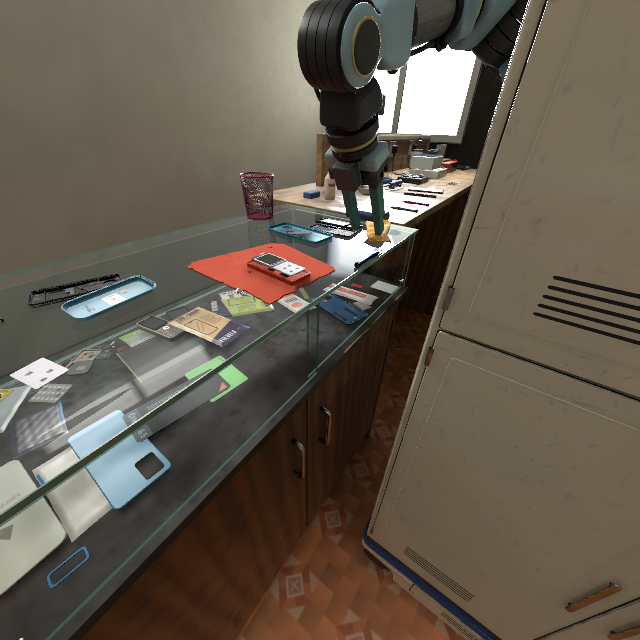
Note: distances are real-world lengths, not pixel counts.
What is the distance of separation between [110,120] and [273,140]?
3.934ft

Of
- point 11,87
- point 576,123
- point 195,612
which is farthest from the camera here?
point 11,87

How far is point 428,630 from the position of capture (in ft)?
2.61

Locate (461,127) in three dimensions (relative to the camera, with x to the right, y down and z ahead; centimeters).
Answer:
(116.5, -158.4, 230.8)

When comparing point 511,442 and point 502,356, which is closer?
point 502,356

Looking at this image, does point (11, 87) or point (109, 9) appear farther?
point (109, 9)

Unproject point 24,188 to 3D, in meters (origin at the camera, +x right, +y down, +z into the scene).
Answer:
(-1.332, -0.593, 1.264)

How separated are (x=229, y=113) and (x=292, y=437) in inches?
86.85

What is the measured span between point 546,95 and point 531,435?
385 millimetres

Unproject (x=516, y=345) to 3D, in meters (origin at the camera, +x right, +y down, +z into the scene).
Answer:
(0.237, 0.031, 0.339)

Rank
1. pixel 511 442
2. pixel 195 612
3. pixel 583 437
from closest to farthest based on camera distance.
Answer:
pixel 583 437, pixel 511 442, pixel 195 612

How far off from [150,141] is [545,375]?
2.07m

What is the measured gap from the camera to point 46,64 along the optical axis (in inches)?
47.00

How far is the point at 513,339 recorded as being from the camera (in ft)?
1.11

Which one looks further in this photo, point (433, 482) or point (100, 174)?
point (100, 174)

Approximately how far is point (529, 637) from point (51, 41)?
8.174 feet

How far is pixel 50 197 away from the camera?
1343mm

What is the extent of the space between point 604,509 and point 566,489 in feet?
0.14

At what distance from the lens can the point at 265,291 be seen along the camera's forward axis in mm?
444

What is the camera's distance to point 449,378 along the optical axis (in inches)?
16.23

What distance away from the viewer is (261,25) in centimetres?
189.1

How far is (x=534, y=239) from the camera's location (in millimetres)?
282

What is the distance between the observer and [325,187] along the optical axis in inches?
39.89
